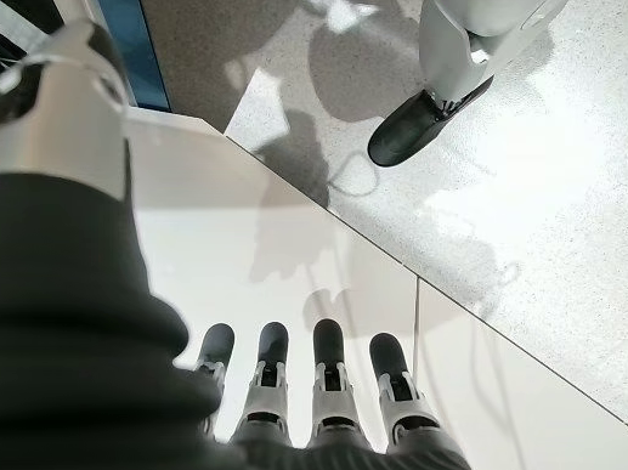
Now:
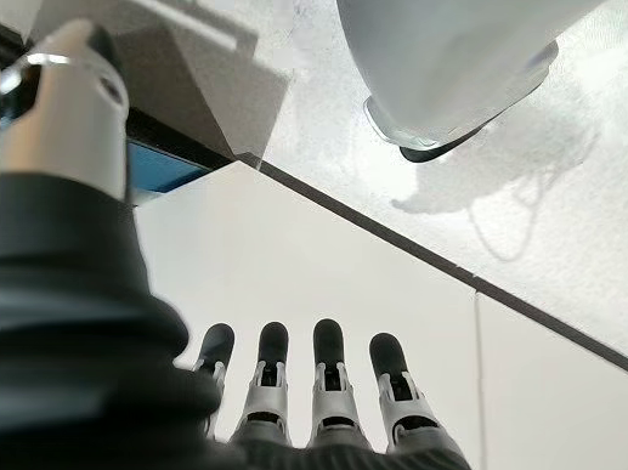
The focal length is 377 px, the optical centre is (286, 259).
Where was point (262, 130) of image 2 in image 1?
[230, 104]
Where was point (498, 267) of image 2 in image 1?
[440, 269]
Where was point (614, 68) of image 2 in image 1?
[547, 84]
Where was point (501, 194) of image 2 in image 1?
[446, 194]
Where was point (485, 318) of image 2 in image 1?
[424, 293]
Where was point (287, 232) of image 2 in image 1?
[240, 175]
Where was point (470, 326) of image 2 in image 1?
[409, 292]
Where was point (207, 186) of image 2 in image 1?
[164, 119]
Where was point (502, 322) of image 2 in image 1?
[440, 301]
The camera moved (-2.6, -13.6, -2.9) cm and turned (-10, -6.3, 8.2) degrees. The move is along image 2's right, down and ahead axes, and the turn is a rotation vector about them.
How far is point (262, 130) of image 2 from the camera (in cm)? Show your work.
Match in image 1: (230, 104)
Lens distortion: small
With the camera's turn undone = (230, 104) rotated by (10, 6.3, -8.2) degrees = (241, 31)
Shift in y = 31 - 130 = -99 px
Pixels from centre = 31 - 259 = -228 px
Depth = (focal length * move down - pixels from centre * move ahead) / shift = (377 * (-13.6) - (-228) * (-2.9)) / (-99) = (-5127.2 - 661.2) / (-99) = -5788.4 / (-99) = 58.5 cm
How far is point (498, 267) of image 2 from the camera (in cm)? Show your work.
Match in image 1: (440, 269)
Lens distortion: small
With the camera's turn undone = (440, 269) rotated by (10, 6.3, -8.2) degrees = (489, 175)
Shift in y = 175 - 267 = -92 px
Pixels from centre = 175 - 259 = -84 px
Depth = (focal length * move down - pixels from centre * move ahead) / shift = (377 * (-13.6) - (-84) * (-2.9)) / (-92) = (-5127.2 - 243.6) / (-92) = -5370.8 / (-92) = 58.4 cm
